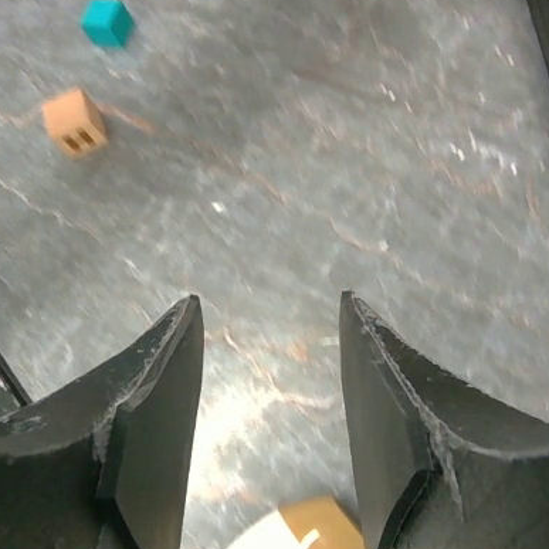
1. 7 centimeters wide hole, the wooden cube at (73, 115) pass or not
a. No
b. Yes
b.
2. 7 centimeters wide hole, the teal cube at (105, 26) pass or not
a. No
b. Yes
b.
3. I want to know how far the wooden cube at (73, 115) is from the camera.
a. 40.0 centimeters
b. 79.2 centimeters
a.
